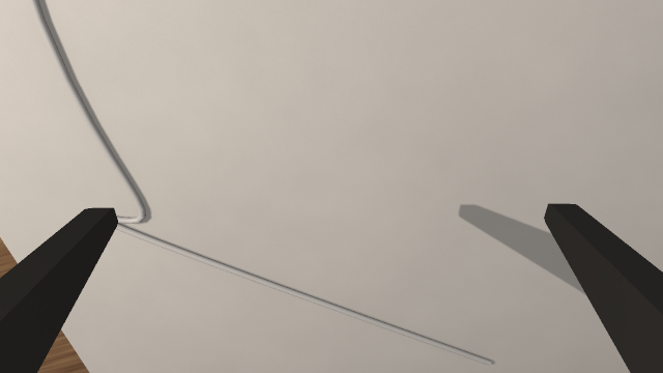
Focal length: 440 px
Is the spot at <498, 153> in front of the spot at <471, 10>, as seen from the camera?
Answer:
no
Work out how far the spot at <383, 180> is from the camera's viewpoint. [centimeters] Digits only.
Answer:
20.1
What is the depth value of the spot at <8, 225>, in centimeters? Digits only.
Answer:
21.9
